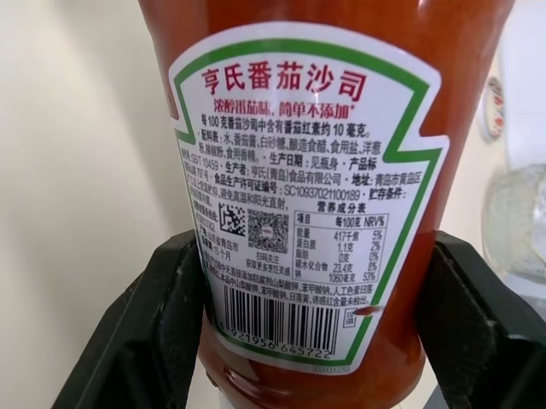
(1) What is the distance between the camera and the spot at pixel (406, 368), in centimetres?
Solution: 7.6 centimetres
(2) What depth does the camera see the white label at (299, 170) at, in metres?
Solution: 0.056 metres
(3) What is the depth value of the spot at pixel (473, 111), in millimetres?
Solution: 60 millimetres
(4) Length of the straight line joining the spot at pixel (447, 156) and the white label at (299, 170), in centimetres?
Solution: 2.6 centimetres
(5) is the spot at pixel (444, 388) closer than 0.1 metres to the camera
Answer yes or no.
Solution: yes
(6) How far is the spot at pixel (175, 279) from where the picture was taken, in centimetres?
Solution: 6.7 centimetres
